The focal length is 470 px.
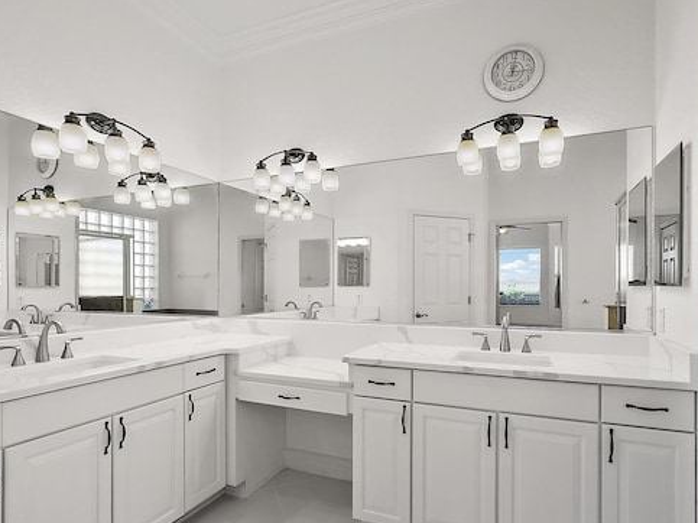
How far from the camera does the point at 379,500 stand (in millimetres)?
2185

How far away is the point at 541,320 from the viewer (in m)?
2.45

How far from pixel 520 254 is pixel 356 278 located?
1.00 meters

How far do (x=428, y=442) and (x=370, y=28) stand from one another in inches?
95.1

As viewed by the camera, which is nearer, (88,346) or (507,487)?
(507,487)

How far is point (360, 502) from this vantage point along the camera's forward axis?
223 cm

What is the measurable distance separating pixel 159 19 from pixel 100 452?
2.48m

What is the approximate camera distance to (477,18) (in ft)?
8.60

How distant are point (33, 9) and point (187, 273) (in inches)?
62.4

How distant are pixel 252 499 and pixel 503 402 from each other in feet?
5.27

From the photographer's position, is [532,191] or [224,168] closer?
[532,191]

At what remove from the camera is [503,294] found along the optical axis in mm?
2521

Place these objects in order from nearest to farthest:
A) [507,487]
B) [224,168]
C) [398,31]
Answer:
[507,487], [398,31], [224,168]

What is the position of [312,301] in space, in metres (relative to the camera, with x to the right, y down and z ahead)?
(-0.23, 0.26, 3.07)

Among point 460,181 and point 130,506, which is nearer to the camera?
point 130,506

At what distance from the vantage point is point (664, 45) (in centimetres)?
212

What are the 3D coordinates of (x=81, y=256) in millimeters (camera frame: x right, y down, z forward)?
(-1443, -24, 2570)

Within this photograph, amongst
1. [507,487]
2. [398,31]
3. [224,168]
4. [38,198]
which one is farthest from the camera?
[224,168]

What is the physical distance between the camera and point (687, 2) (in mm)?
1821

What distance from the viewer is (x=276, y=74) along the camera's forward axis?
321cm

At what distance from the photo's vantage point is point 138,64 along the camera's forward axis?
2.83 metres

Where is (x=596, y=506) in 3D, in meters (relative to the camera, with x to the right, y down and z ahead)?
(0.99, 0.98, 1.80)

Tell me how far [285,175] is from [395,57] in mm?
983
